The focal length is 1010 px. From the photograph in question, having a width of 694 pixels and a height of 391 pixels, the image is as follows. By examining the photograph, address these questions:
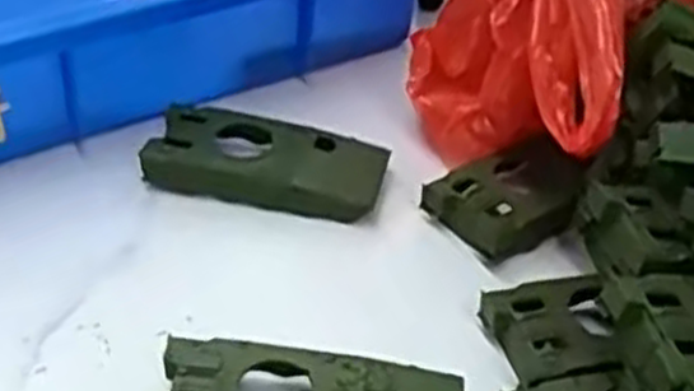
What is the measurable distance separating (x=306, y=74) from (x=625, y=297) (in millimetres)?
258

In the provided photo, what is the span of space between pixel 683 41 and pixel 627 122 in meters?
0.037

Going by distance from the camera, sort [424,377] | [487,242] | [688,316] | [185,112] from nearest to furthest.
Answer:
[688,316], [424,377], [487,242], [185,112]

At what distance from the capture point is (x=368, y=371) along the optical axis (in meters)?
0.354

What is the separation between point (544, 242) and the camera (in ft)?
1.424

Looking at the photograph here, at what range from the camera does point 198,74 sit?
48.6 centimetres

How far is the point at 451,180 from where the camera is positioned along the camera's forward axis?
436 millimetres

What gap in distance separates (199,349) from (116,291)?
0.226 ft

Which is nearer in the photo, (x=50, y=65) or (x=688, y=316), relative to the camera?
(x=688, y=316)

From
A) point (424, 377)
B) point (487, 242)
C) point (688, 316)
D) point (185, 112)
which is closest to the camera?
point (688, 316)

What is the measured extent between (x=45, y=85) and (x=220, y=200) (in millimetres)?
91

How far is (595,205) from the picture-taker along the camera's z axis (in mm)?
371

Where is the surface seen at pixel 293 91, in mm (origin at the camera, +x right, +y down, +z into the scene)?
(-28, -55, 533)

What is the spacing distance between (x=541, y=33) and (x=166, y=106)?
18.7 cm

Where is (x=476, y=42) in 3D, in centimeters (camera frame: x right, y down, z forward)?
(6.0, -7.0, 47.0)

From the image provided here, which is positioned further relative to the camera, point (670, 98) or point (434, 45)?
point (434, 45)

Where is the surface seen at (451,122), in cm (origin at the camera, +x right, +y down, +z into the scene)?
(4.7, -3.3, 46.0)

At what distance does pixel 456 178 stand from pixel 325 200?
57 mm

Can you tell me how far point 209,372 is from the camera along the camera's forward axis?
1.135 feet

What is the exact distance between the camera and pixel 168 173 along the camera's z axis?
45.2cm

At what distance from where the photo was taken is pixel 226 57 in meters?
0.489

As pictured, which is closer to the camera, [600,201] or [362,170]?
[600,201]

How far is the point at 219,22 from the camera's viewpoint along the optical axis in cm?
46.7
